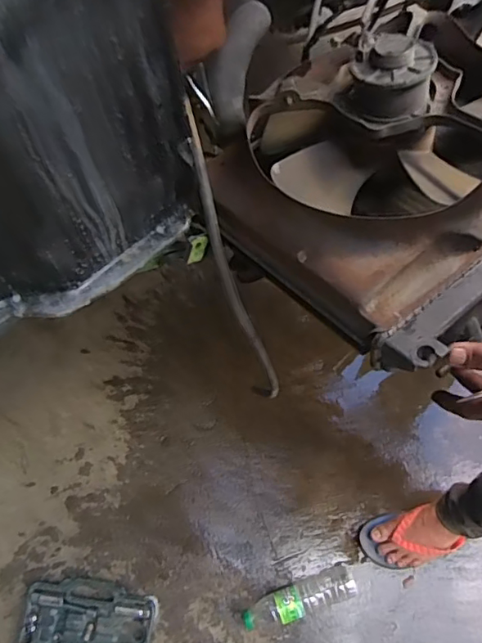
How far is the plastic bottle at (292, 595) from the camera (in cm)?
99.9
